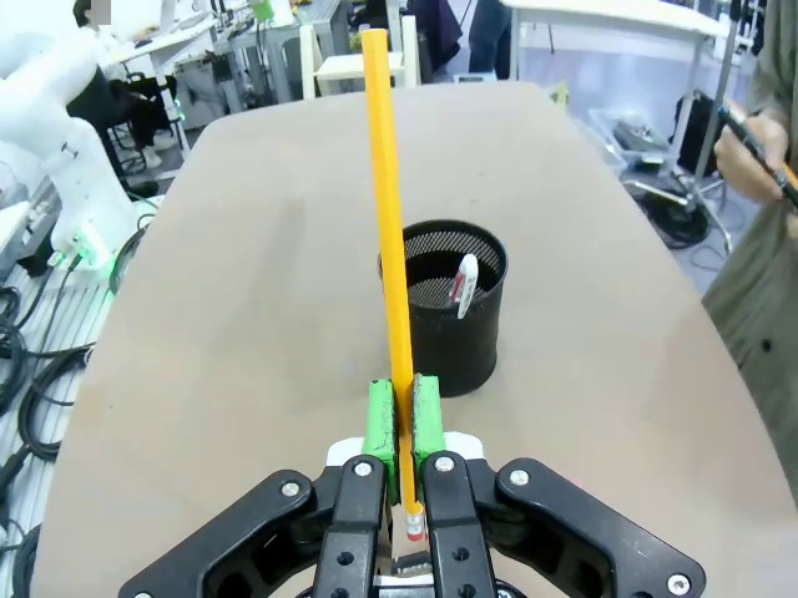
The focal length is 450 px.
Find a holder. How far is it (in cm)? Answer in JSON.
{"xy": [444, 324], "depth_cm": 26.1}
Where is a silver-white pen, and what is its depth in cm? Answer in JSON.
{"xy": [465, 284], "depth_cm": 22.2}
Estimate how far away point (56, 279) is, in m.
0.642
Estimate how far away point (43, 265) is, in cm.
68.7
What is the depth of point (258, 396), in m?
0.332
